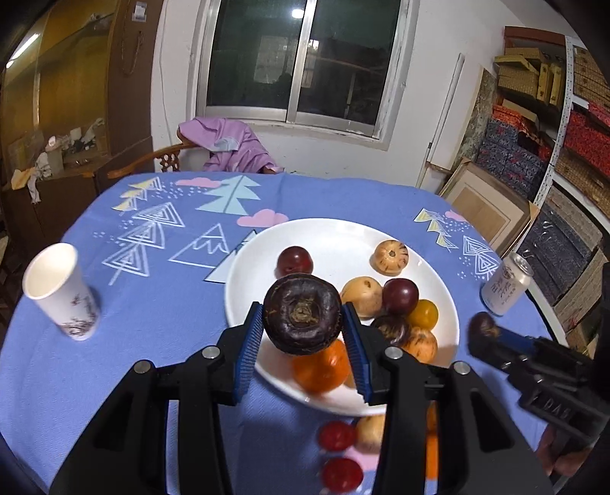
Query: Tell me the distance from the camera to the point at (x=320, y=286). [cm]
Result: 11.6 centimeters
Query: how far away is the dark purple mangosteen near (x=301, y=314) from the camera in this shot
[cm]
Result: 10.9 centimeters
Query: Give me the range from the camera to the brown fruit near (x=370, y=432). [cm]
Result: 13.0 centimeters
Query: Estimate how far from the lens the white plate near (x=259, y=267) is. [cm]
Result: 26.2 centimeters
Query: From where this photo was taken, how far away is the purple cloth near (x=225, y=143)? [cm]
Result: 87.9 centimeters
Query: What's the z-distance of the point at (x=397, y=101) from the camera? [cm]
Result: 109.3 centimeters
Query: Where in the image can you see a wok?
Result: not in frame
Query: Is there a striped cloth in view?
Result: no
